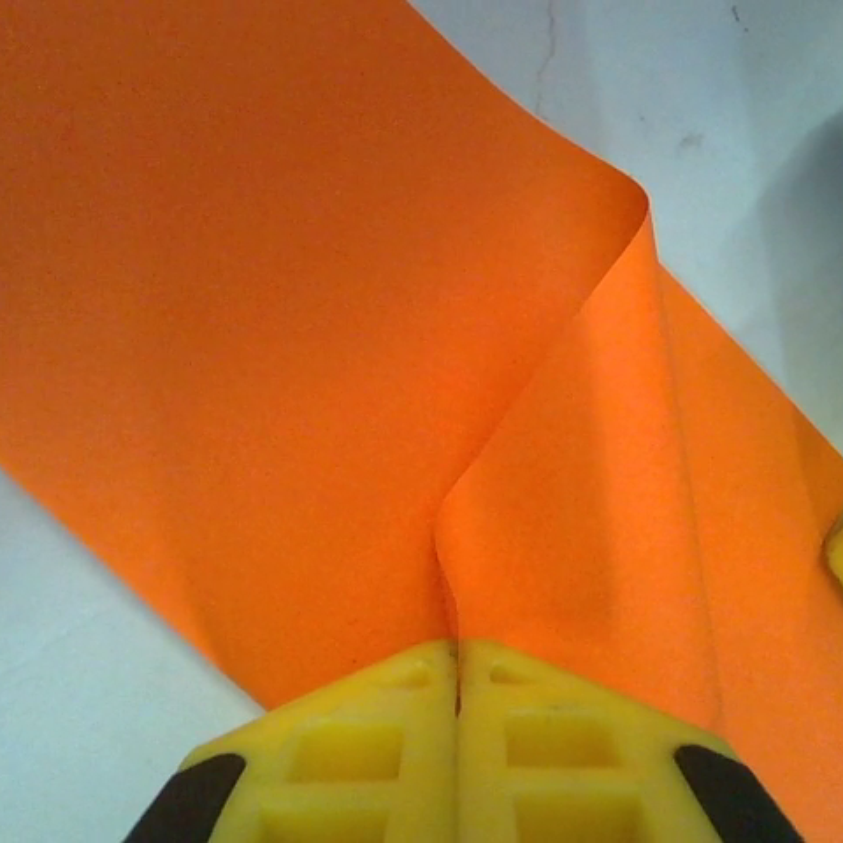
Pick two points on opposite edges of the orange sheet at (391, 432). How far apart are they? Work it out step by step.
Physical span ~ 10.6 cm
Opposite edges: (202, 647), (619, 175)
Span in the image = sqrt((619 - 202)**2 + (647 - 175)**2) = 630 px
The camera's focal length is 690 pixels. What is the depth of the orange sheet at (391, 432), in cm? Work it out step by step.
Depth = focal length * physical span / span in the image = 690 * 10.6 / 630 = 11.6 cm
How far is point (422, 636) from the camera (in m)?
0.101
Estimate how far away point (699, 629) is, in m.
0.101
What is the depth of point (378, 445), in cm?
10.5
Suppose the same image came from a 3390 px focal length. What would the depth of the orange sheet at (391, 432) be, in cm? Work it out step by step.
Depth = focal length * physical span / span in the image = 3390 * 10.6 / 630 = 57.0 cm
